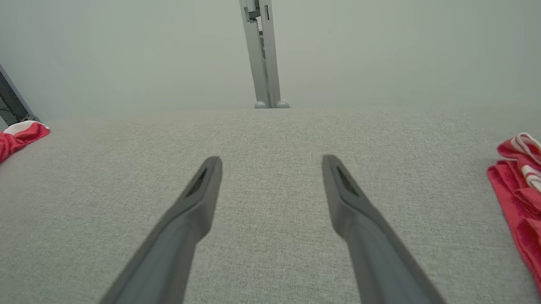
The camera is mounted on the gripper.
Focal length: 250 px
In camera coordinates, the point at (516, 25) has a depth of 55.0 cm.
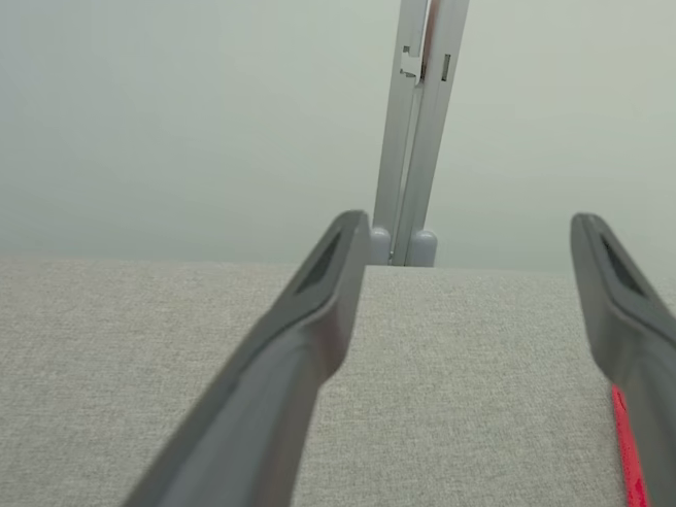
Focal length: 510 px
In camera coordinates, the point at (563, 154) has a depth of 68.5 cm.
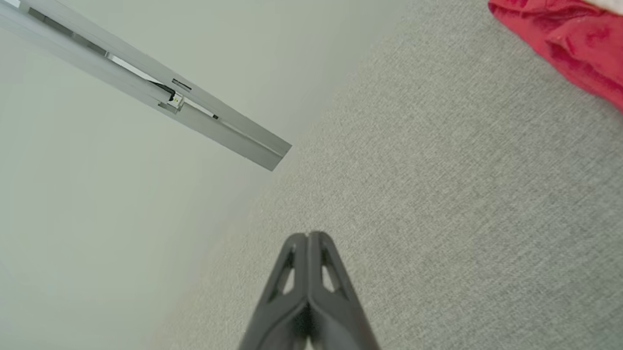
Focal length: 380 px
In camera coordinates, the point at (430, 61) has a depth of 29.3 cm.
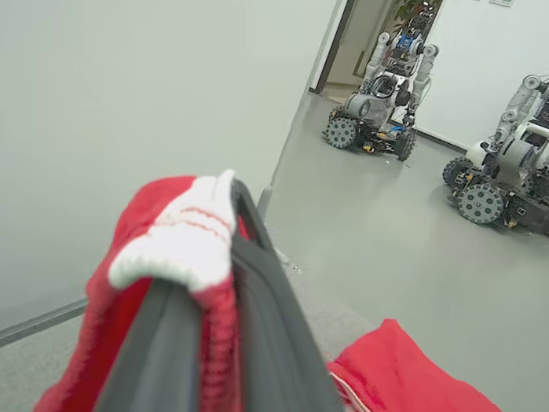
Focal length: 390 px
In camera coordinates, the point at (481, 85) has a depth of 360.5 cm.
